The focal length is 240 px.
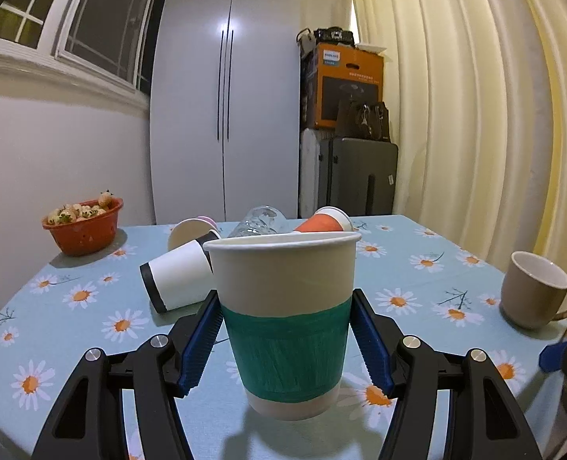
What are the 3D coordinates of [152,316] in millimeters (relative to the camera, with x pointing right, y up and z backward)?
(-139, -91, -221)

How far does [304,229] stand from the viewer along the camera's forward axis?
1.061ft

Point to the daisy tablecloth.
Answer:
[69, 316]

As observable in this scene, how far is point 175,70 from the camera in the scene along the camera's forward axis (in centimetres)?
123.9

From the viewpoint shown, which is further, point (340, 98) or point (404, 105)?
point (340, 98)

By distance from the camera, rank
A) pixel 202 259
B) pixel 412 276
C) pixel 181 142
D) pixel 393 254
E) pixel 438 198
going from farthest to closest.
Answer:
pixel 181 142 > pixel 438 198 > pixel 393 254 > pixel 412 276 > pixel 202 259

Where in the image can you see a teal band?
[284, 324]

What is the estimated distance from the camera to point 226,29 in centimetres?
119.1

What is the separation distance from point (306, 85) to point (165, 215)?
50.85 inches

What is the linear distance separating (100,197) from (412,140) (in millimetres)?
1287

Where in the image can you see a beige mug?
[535, 293]

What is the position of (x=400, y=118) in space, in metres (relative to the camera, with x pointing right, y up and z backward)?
(0.621, 0.598, -1.091)

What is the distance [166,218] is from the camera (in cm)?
156.0

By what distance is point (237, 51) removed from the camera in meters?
1.27

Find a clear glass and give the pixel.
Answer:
[259, 222]

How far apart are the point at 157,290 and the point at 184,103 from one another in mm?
1519

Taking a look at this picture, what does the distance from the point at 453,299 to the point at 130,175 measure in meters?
1.50

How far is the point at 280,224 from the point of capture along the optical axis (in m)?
0.34

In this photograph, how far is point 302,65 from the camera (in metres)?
1.38

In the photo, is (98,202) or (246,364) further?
(98,202)

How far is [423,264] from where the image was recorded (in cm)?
33.7

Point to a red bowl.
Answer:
[83, 230]
